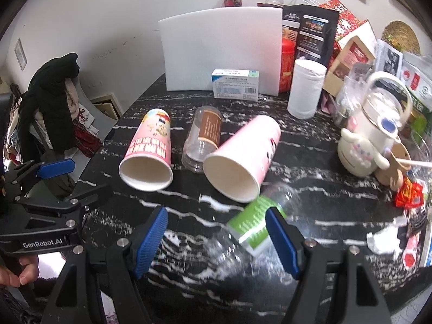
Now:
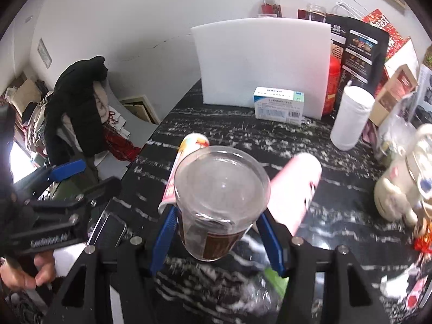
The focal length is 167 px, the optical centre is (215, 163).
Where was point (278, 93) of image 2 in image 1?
[234, 72]
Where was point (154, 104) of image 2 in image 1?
[121, 101]
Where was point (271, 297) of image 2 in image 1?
[242, 260]
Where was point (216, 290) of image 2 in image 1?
[181, 258]
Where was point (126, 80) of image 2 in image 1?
[96, 78]
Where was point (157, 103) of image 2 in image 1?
[124, 100]
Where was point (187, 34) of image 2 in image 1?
[154, 30]
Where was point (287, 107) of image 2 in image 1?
[243, 84]
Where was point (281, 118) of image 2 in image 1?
[238, 96]
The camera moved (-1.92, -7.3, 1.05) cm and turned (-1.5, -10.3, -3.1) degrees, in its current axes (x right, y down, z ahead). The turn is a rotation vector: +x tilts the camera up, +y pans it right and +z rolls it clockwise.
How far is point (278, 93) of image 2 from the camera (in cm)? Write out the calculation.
Match in image 1: (234, 72)
Lens distortion: too large to triangulate
Estimated depth ≈ 34.5 cm
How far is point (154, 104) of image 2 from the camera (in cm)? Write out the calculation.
Match in image 1: (121, 101)
Lens distortion: too large to triangulate
Estimated depth ≈ 95.7 cm
